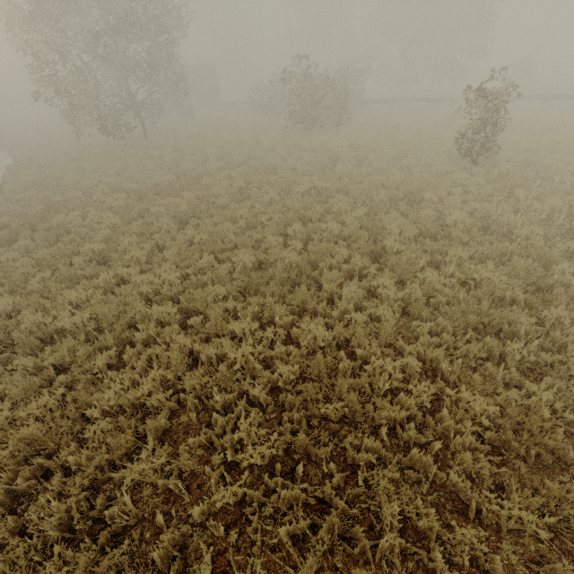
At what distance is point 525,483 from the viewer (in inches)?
142

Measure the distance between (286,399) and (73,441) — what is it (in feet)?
11.1

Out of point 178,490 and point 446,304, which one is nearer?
point 178,490

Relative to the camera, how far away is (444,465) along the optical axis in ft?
12.6

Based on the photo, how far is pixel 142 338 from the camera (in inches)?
235

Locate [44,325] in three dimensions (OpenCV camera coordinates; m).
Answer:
(-5.62, 0.88, 6.65)

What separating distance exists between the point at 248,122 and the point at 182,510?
28.0m

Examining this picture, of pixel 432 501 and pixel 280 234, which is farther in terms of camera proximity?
pixel 280 234

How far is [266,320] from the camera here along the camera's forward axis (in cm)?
625

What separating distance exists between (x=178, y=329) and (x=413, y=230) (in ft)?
22.2

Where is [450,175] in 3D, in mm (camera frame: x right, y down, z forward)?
(6456, -4404, 11320)

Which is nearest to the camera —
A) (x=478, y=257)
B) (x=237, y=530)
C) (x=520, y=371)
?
(x=237, y=530)

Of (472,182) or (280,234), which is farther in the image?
(472,182)

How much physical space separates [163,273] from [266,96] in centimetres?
2890

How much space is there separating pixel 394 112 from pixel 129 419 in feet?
92.7

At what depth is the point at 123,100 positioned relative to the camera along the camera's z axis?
2509cm

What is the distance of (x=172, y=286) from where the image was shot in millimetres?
7090

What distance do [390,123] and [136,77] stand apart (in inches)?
722

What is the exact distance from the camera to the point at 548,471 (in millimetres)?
3686

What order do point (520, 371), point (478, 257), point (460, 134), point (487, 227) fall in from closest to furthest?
point (520, 371)
point (478, 257)
point (487, 227)
point (460, 134)

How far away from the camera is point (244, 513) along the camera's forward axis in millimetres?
3609
